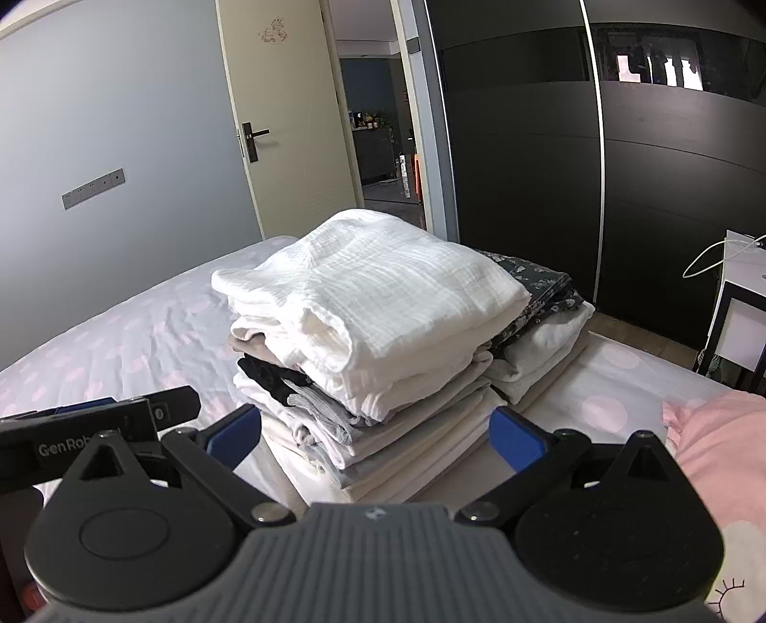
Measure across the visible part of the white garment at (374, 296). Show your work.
True size ~ 23.4 cm
Opposite edges: (266, 345), (475, 251)
Apparent size = sqrt((475 - 266)**2 + (345 - 251)**2) = 229 px
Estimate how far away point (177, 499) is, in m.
0.06
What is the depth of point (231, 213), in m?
2.00
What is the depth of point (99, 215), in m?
1.53
